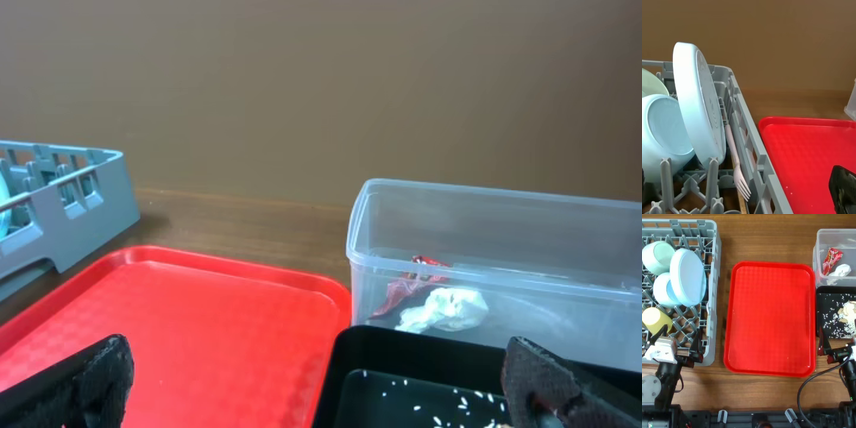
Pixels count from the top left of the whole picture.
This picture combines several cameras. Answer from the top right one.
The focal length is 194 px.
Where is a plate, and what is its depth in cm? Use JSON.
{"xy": [698, 101], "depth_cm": 20.3}
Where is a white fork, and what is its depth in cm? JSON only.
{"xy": [735, 157], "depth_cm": 29.9}
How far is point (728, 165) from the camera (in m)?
0.328
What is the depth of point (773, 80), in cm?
66.6
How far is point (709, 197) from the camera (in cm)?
24.0
